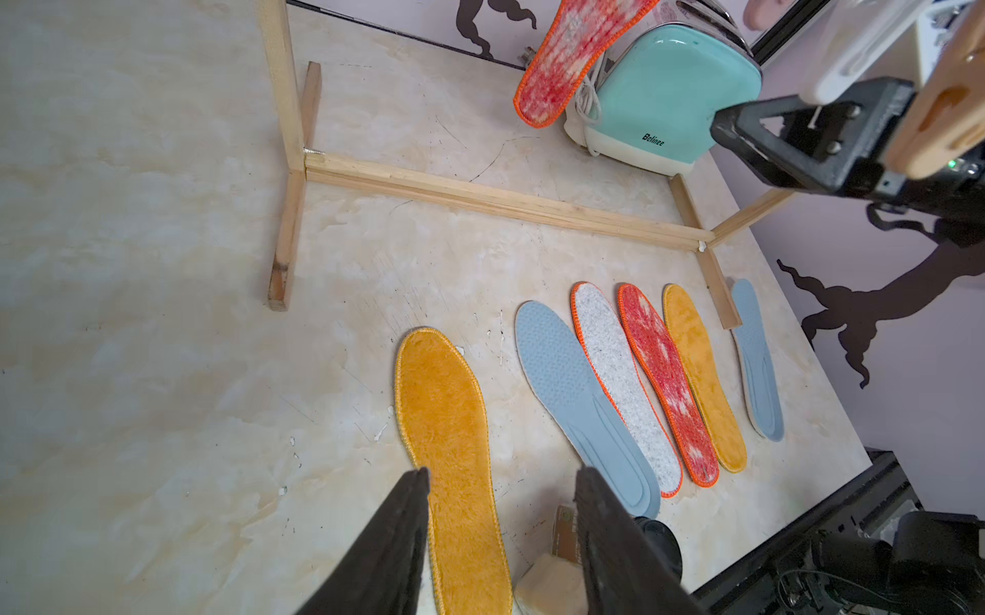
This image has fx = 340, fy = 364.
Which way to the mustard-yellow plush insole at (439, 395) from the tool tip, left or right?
Left.

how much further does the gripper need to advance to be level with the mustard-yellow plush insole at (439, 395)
17.9 centimeters.

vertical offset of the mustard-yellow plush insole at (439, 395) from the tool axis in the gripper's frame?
13.1 centimeters down.

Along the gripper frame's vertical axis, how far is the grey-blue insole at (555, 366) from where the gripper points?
14.9 centimeters down.

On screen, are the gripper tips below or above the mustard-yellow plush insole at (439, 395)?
Below.

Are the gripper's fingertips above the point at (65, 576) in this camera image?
Yes.

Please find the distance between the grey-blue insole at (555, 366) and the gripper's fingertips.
29.3 centimeters.

